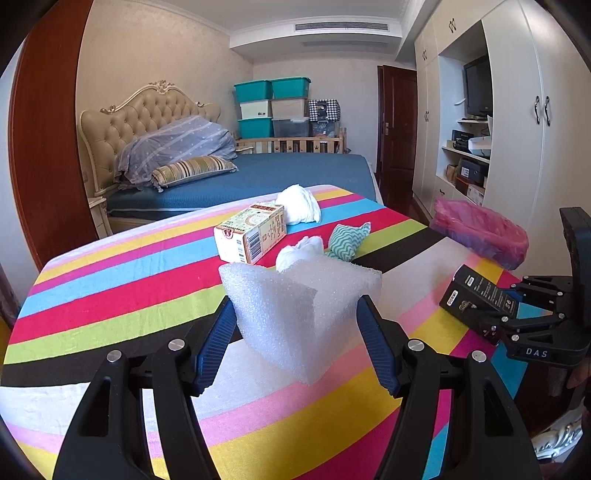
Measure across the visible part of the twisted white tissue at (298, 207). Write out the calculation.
True size ≈ 6.7 cm
Opposite edges: (288, 187), (307, 222)
Apparent size = sqrt((307 - 288)^2 + (222 - 187)^2) = 40 px
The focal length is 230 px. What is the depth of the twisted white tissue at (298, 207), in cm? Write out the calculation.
Distance from the camera = focal length * true size / apparent size = 230 * 6.7 / 40 = 38.5 cm
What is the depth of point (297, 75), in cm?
334.2
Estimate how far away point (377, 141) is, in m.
3.64
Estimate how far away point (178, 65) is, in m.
1.79
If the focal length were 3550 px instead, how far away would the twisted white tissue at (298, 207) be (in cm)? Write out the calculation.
Distance from the camera = focal length * true size / apparent size = 3550 * 6.7 / 40 = 594.6 cm
